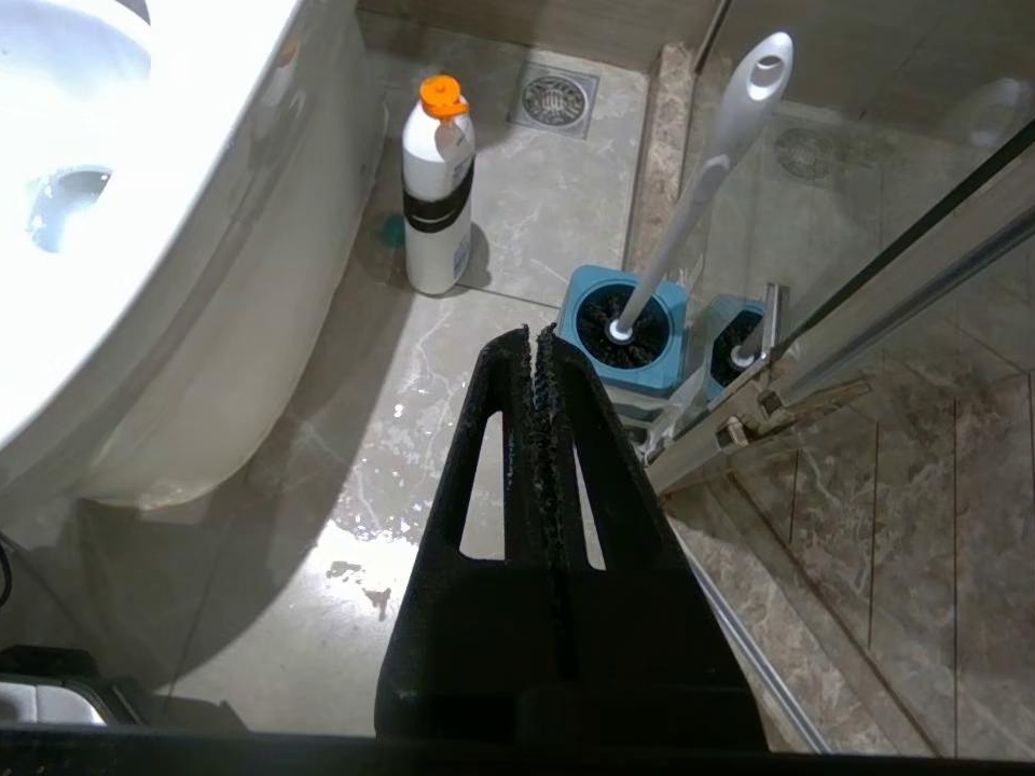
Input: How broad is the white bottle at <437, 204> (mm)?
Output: My estimate is 60 millimeters.
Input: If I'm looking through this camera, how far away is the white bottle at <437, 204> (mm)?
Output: I'd estimate 582 millimeters.
